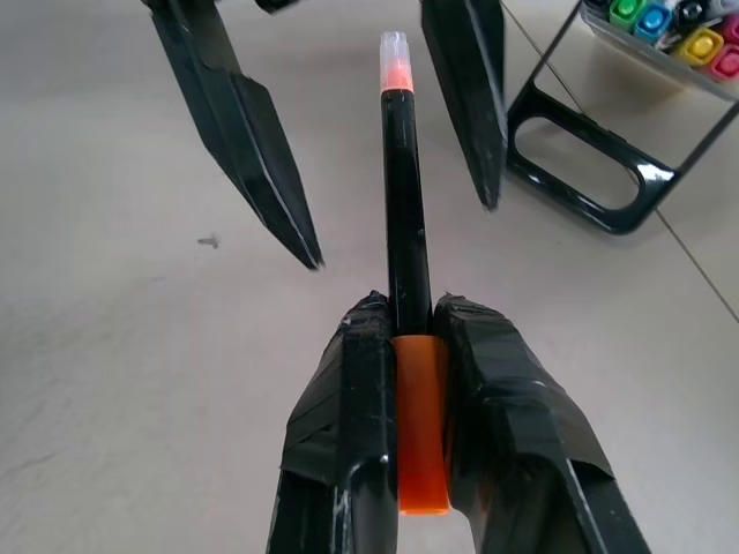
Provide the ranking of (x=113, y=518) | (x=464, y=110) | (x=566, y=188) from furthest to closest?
(x=566, y=188)
(x=113, y=518)
(x=464, y=110)

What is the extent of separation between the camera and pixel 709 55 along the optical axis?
155 mm

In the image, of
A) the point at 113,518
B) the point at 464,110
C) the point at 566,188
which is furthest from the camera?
the point at 566,188

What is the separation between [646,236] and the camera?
0.714ft

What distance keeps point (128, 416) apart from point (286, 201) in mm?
103

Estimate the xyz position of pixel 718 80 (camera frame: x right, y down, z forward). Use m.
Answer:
(0.125, -0.070, 0.159)

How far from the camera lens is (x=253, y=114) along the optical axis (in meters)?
0.106

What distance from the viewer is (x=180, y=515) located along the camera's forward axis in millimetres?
144

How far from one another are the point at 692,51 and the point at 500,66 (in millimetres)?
109

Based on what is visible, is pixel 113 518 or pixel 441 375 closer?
pixel 441 375

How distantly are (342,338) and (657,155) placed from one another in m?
0.240

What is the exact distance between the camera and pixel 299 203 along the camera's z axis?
4.42 inches

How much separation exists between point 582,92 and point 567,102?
1.3 centimetres

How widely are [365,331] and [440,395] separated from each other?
0.018m

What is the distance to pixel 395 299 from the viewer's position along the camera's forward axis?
9.5 centimetres

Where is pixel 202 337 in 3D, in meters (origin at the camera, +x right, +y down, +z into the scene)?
(-0.061, 0.023, 0.170)

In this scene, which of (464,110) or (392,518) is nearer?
(392,518)

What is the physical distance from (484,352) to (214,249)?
0.471 ft

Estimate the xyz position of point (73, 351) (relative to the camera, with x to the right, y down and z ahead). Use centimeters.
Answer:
(-10.5, 2.7, 16.3)

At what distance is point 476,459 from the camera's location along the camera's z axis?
6.3 centimetres

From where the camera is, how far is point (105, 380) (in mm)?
160

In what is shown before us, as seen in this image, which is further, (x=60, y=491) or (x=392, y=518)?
(x=60, y=491)

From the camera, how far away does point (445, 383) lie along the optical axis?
0.259 ft
